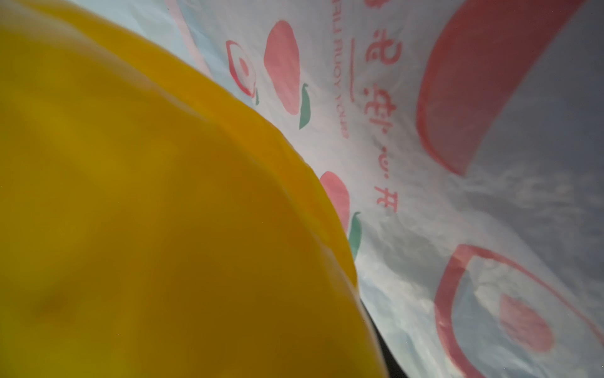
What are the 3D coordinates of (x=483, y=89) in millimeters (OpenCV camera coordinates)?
(55, -28, 65)

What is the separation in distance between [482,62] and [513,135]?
23 millimetres

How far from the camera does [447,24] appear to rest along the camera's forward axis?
0.064 meters

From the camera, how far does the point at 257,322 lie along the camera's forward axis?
7.4 cm

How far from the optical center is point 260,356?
63 millimetres

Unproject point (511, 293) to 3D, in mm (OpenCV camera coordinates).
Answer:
(95, 45, 96)

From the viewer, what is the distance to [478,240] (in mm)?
97

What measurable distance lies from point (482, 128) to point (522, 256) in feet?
0.176

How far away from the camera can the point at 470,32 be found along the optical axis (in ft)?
0.199

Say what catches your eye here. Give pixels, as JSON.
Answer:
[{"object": "red-printed bag wall", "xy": [490, 196]}]

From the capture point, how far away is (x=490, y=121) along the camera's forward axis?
6.7 centimetres

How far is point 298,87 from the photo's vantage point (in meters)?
0.145

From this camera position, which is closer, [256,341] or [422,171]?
[256,341]

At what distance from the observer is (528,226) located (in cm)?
7.5

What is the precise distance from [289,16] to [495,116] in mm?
109

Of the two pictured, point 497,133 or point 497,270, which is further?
point 497,270

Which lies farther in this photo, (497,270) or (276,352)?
(497,270)
